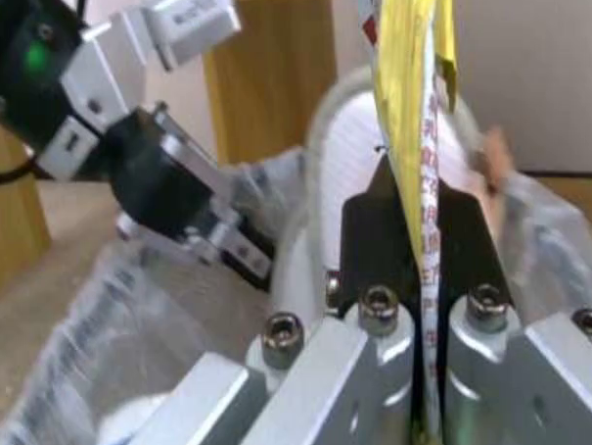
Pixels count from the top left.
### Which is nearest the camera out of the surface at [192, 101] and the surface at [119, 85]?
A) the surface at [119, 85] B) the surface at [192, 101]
A

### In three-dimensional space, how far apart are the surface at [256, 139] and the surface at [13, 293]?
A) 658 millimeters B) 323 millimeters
A

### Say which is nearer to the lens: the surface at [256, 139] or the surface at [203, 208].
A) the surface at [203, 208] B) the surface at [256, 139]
A

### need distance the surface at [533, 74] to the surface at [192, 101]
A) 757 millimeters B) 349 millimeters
A

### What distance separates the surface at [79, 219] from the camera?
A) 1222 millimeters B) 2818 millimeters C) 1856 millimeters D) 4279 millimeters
A

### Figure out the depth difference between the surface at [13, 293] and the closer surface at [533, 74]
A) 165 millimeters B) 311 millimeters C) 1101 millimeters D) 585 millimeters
A

